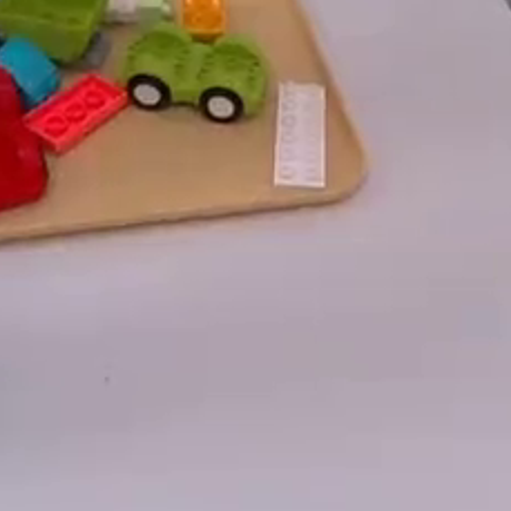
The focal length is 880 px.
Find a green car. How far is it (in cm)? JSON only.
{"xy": [219, 79], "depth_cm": 56.8}
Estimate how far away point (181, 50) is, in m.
0.585
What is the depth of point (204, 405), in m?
0.438
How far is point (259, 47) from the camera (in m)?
0.635
